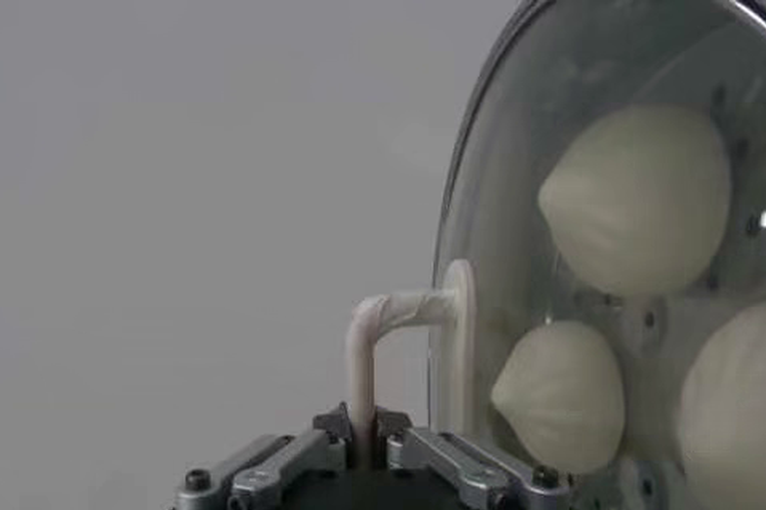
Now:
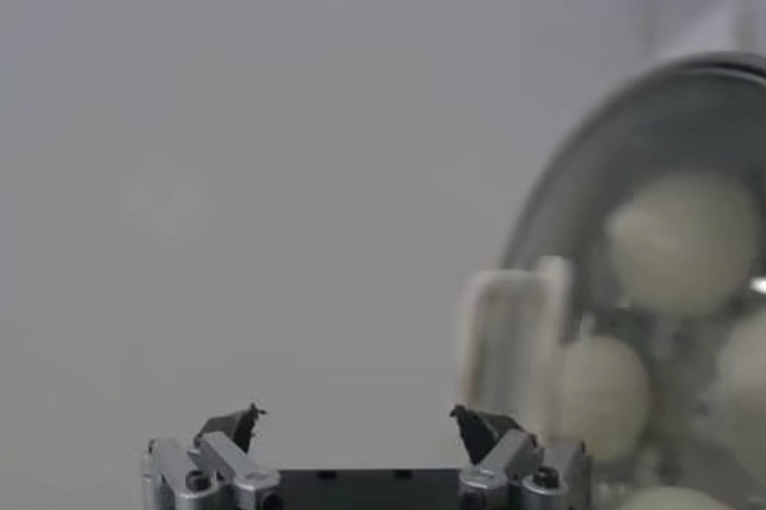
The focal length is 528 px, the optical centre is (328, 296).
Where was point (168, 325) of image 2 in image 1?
[96, 354]
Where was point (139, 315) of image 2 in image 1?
[62, 349]
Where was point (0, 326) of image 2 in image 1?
out of view
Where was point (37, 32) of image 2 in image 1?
out of view
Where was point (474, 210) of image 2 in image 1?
[422, 165]
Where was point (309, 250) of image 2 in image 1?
[241, 243]
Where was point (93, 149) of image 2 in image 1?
out of view
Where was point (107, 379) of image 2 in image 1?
[40, 425]
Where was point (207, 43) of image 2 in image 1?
[84, 24]
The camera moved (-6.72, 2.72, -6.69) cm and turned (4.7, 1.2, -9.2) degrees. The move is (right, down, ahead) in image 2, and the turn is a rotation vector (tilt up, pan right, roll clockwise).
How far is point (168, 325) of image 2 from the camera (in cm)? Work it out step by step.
In image 1: (96, 354)
Lens distortion: small
Without the rotation = (96, 354) rotated by (-4.7, -1.2, 9.2) degrees = (70, 359)
Parallax in x = 70 − 168 = -98 px
Pixels from centre = 70 − 328 = -258 px
Depth = (focal length × move right − pixels from centre × move ahead) / parallax = (528 × (-6.72) − (-258) × (-6.69)) / (-98) = (-3548.16 − 1726.02) / (-98) = -5274.18 / (-98) = 53.8 cm
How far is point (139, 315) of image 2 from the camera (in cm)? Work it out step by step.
In image 1: (62, 349)
Lens distortion: small
Without the rotation = (62, 349) rotated by (-4.7, -1.2, 9.2) degrees = (37, 349)
Parallax in x = 37 − 139 = -102 px
Pixels from centre = 37 − 328 = -291 px
Depth = (focal length × move right − pixels from centre × move ahead) / parallax = (528 × (-6.72) − (-291) × (-6.69)) / (-102) = (-3548.16 − 1946.79) / (-102) = -5494.95 / (-102) = 53.9 cm
